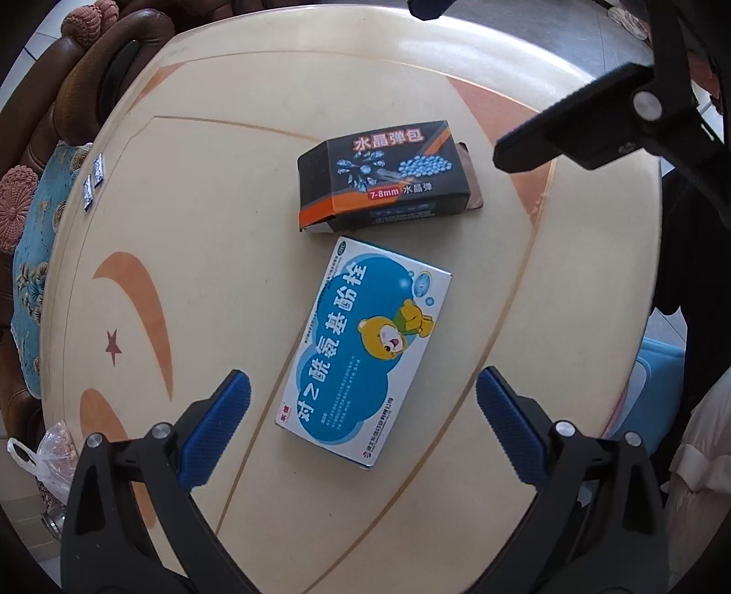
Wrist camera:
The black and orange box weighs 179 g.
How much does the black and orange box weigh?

The black and orange box weighs 179 g.

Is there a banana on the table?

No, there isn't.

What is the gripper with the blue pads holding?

It isn't holding anything.

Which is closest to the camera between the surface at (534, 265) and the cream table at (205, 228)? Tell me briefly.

The surface at (534, 265) is in front.

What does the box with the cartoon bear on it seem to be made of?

Thin cardboard

